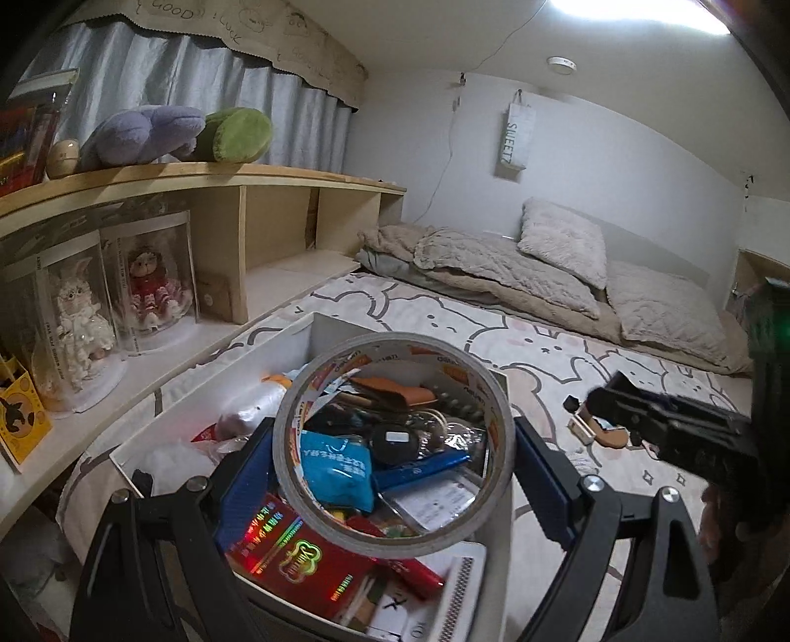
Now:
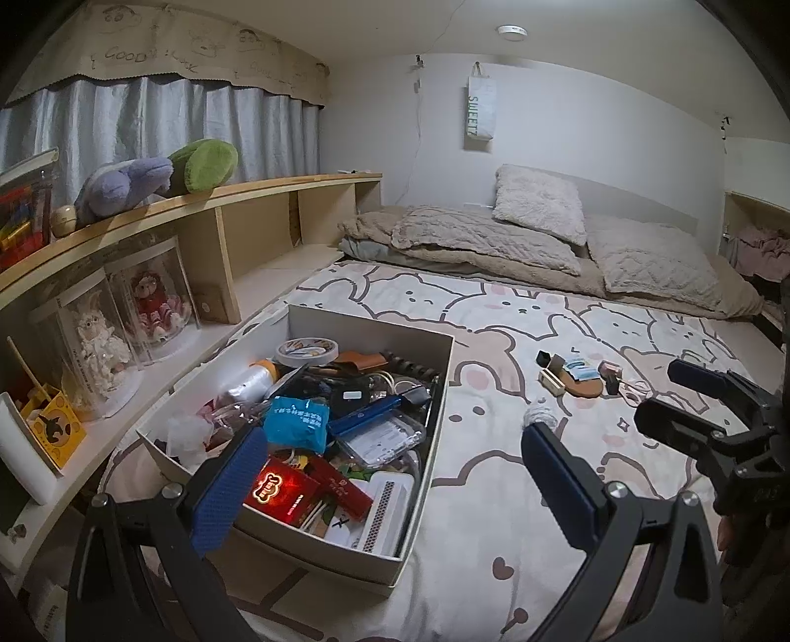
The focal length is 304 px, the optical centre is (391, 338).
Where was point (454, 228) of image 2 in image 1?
[479, 255]
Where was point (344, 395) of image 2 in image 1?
[387, 436]
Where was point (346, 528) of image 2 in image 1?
[403, 609]
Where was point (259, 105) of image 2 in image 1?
[296, 94]
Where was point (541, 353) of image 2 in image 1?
[570, 398]
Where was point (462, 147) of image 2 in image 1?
[492, 173]
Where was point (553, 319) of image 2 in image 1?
[576, 362]
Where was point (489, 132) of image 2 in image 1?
[522, 161]
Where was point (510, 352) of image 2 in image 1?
[537, 393]
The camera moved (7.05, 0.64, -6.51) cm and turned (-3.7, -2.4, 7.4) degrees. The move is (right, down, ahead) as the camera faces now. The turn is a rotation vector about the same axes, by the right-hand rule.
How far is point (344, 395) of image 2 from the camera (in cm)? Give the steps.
Match in image 1: (387, 436)
Lens distortion: small
Corrected for the turn = (387, 436) rotated by (3.7, 2.4, -7.4) degrees = (411, 414)
Parallax in x = 411 - 344 = 67 px
Pixels from centre = 411 - 391 = 20 px
Depth = (focal length · move right - pixels from centre · move ahead) / parallax = (304 · 7.05 - 20 · (-6.51)) / 67 = (2143.2 - (-130.2)) / 67 = 2273.4 / 67 = 33.9 cm
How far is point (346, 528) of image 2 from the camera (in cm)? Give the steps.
Match in image 1: (403, 609)
Lens distortion: too large to triangulate
Depth by eye ≈ 20.7 cm
